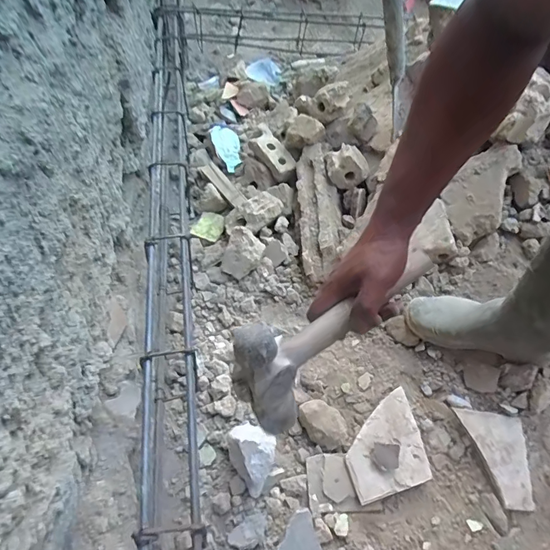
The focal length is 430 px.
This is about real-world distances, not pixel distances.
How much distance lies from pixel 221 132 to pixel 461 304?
87.9cm

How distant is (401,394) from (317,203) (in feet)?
1.624

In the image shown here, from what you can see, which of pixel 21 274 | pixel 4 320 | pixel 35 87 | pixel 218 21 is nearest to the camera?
pixel 4 320

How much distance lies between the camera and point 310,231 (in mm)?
987

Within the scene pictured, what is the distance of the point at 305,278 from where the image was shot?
943 mm

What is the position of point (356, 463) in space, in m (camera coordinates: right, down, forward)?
(0.132, 0.306, 0.696)

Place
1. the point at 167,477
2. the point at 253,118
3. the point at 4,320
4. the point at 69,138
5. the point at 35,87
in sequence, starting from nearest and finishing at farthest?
the point at 4,320 < the point at 35,87 < the point at 69,138 < the point at 167,477 < the point at 253,118

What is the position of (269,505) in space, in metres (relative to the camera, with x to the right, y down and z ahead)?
(-0.009, 0.354, 0.660)

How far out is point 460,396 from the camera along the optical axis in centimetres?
77.4

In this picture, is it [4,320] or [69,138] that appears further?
[69,138]

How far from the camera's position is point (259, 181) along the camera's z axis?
114.4cm

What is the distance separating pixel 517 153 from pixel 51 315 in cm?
88.3

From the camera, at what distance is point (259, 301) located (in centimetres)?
93.7

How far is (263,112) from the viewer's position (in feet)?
4.657

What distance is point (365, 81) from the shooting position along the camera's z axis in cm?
126.5

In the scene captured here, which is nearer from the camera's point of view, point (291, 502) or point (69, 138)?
point (69, 138)

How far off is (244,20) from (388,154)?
1486mm

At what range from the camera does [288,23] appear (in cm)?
203.3

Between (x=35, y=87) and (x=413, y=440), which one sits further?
(x=413, y=440)

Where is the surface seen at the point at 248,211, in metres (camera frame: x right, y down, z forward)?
(-0.064, -0.152, 1.031)

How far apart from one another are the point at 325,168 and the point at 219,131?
0.413 metres

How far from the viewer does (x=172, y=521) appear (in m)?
0.627

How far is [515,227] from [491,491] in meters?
0.502
